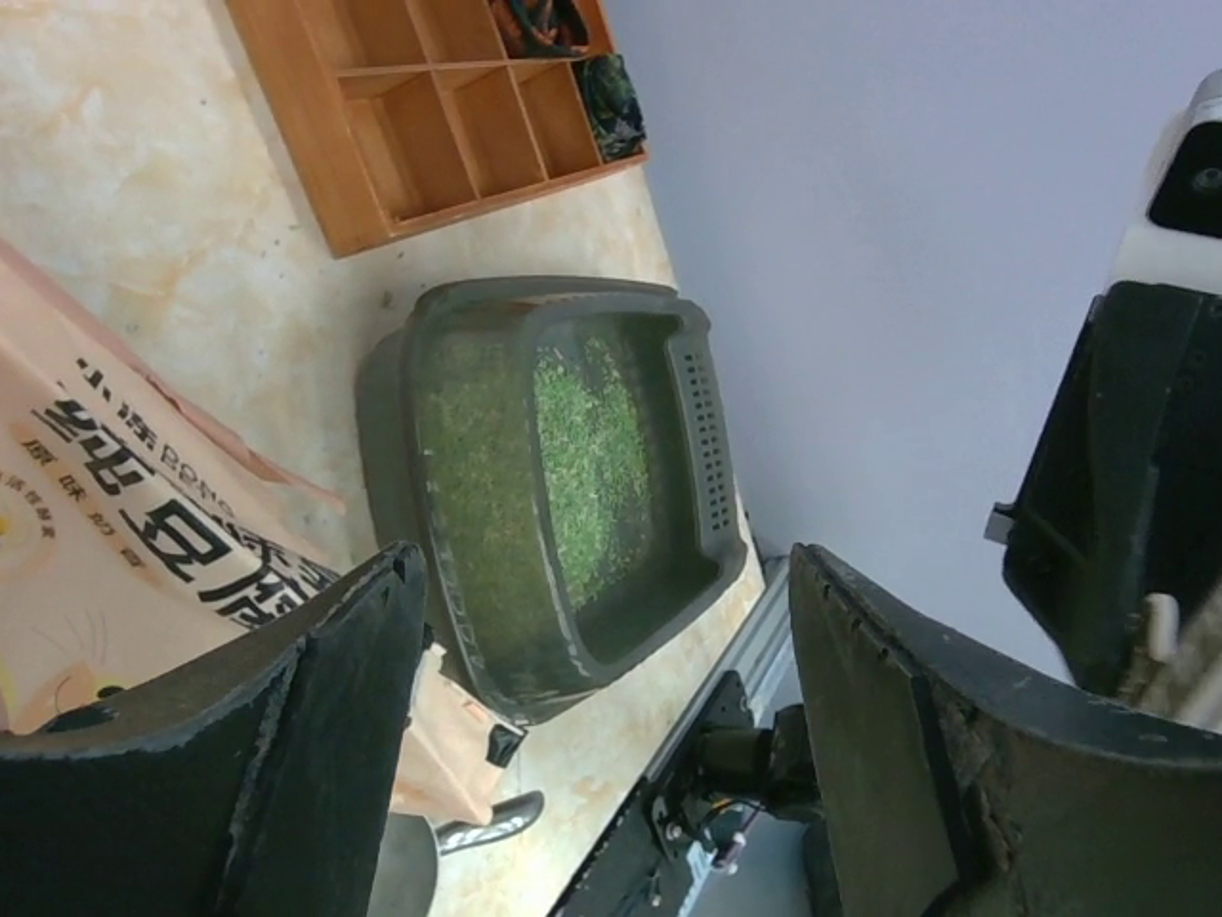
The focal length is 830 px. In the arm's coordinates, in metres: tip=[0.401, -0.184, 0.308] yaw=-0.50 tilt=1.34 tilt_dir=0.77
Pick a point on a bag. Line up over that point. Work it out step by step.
Bag: pixel (37, 539)
Spot straight below the gripper: (13, 653)
Error right in the image ≈ -0.041 m, after correcting for the viewing angle (in raw pixels, the point is right of the landing spot)
Error up in the image ≈ 0.020 m
Image right, in the arm's axes = (cos(yaw), sin(yaw)) = (cos(-0.50), sin(-0.50)) = (0.878, -0.479)
Image up, in the arm's axes = (-sin(yaw), cos(yaw)) = (0.479, 0.878)
Move = error right × image right + error up × image up = -0.041 × (0.878, -0.479) + 0.020 × (0.479, 0.878) = (-0.026, 0.037) m
New position = tip + move = (0.401, -0.184) + (-0.026, 0.037) = (0.375, -0.147) m
Length of the move = √((-0.026)² + 0.037²) = 0.045 m
Lined up already (within 0.02 m)? 0.045 ≥ 0.02, so no
